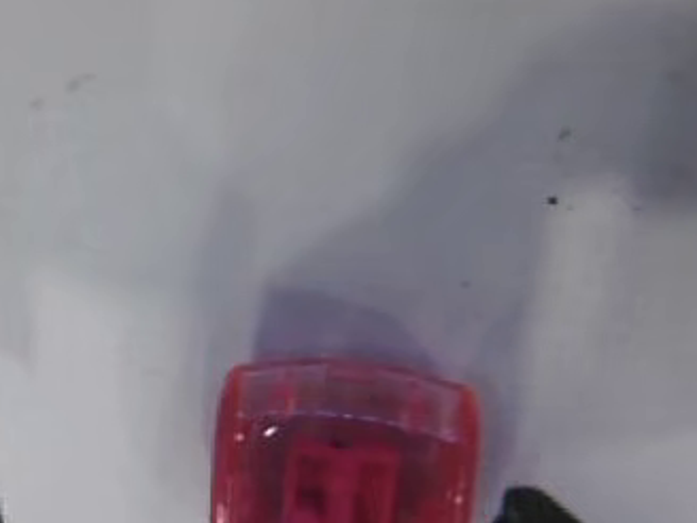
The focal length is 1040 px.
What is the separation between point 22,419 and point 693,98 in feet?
0.35

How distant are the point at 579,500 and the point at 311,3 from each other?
0.08m

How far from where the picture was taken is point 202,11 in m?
0.15

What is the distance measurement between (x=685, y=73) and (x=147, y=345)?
85 millimetres

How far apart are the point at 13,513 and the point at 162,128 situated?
0.07 meters

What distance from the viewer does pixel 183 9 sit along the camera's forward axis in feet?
0.48

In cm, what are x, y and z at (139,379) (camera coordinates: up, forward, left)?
(-1.8, 15.7, 3.2)

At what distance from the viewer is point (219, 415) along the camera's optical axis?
14.5 cm

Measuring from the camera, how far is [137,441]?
159mm

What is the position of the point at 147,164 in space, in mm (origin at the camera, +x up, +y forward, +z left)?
(14, 150, 29)

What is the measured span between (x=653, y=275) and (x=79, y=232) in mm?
83

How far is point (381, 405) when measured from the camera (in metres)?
0.14

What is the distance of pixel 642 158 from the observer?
148 mm

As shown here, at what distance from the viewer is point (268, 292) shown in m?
0.15

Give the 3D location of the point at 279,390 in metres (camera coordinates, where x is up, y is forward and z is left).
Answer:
(-0.018, 0.144, 0.010)

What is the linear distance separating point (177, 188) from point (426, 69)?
39 millimetres

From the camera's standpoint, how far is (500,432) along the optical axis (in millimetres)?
157

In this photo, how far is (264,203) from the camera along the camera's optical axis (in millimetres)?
151
